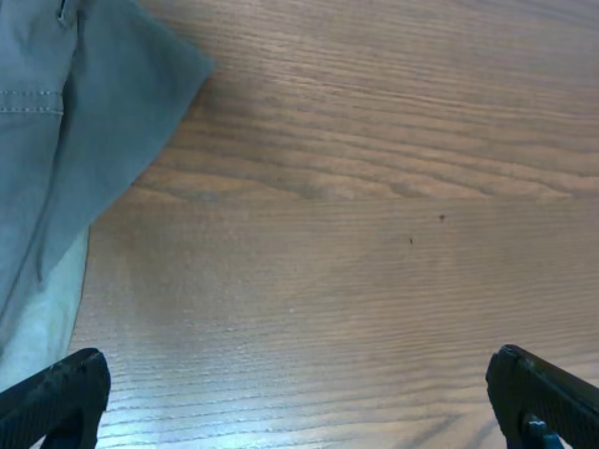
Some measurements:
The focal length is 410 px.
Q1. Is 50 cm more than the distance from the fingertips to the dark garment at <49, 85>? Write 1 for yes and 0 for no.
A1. 1

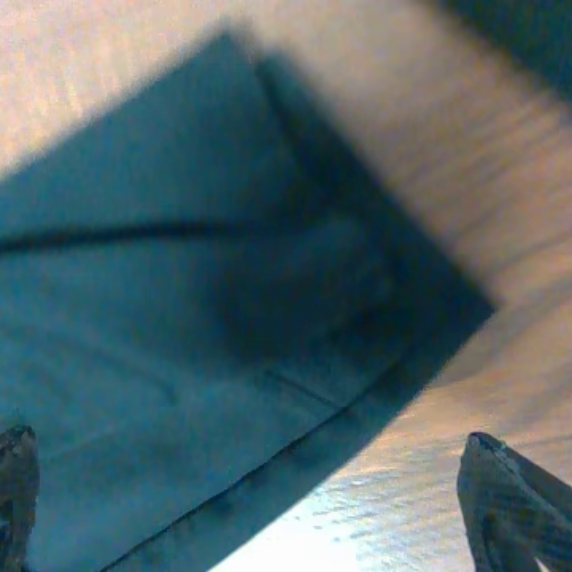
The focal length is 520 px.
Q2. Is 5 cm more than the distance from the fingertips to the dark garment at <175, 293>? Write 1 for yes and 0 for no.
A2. 0

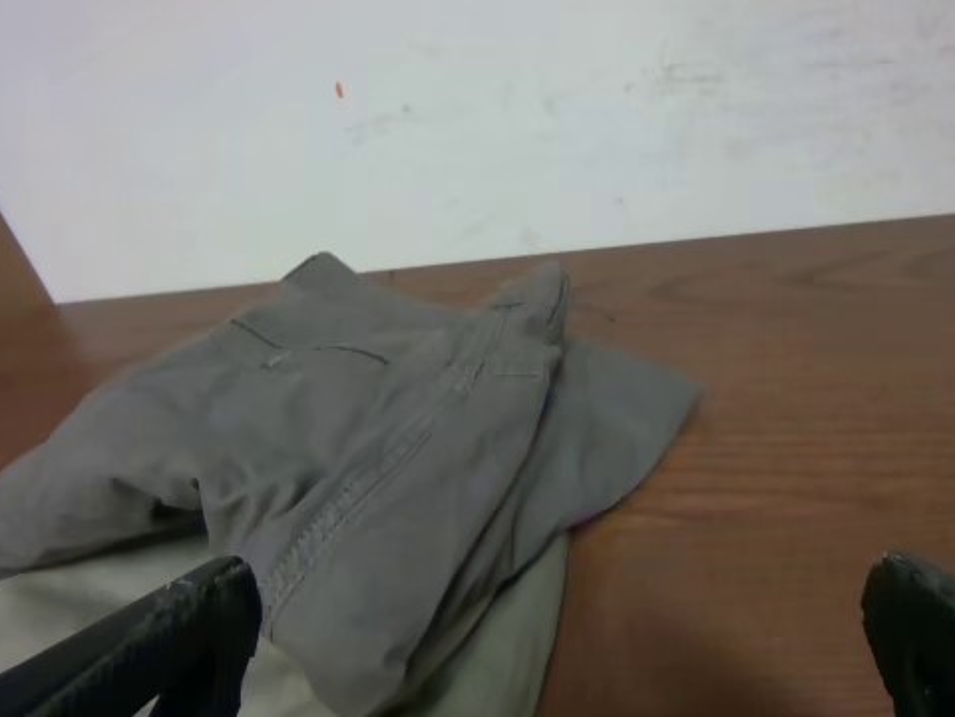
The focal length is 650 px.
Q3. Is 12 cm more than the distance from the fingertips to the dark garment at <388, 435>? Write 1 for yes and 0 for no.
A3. 0

